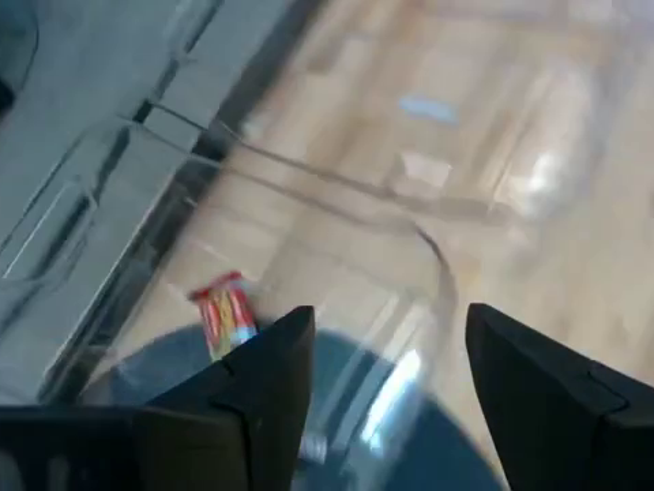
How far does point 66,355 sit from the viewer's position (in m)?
0.355

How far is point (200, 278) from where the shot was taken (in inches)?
13.63

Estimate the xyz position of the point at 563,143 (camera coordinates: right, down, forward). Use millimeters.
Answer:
(149, -64, 268)

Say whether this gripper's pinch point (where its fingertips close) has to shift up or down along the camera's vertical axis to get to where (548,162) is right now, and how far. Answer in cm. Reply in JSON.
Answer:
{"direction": "up", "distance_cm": 7.2}

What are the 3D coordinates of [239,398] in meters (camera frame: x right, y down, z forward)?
(-0.012, 0.022, 0.063)

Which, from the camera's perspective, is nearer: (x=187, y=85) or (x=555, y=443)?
(x=555, y=443)

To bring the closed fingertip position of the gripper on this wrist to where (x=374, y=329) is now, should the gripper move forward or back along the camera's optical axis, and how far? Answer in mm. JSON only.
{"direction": "forward", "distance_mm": 169}

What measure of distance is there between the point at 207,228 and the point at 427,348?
0.201 meters

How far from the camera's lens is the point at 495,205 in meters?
0.272

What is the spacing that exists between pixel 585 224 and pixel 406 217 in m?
0.108

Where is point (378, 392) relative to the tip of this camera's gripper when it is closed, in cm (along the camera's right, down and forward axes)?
(1.4, 6.7, 15.3)

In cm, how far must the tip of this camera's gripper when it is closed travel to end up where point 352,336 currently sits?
17.7

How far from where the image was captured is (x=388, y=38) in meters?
0.357

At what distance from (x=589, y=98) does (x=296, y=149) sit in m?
0.210

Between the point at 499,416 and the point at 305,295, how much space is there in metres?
0.225

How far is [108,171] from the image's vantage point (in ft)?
1.389

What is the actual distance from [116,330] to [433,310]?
25.4cm

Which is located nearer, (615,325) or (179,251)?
(615,325)

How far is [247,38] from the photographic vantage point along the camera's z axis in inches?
15.69

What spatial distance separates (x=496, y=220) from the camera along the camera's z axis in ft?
0.881

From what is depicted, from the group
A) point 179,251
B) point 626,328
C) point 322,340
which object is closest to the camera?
point 626,328

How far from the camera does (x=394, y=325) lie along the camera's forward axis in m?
0.273

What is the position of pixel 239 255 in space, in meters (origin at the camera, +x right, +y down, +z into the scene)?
(-0.066, 0.008, 0.340)

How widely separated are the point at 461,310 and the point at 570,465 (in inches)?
8.00

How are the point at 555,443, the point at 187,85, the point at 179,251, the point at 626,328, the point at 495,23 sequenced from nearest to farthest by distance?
the point at 555,443 → the point at 626,328 → the point at 495,23 → the point at 179,251 → the point at 187,85

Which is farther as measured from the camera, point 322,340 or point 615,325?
point 322,340

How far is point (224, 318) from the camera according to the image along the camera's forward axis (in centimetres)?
30.3
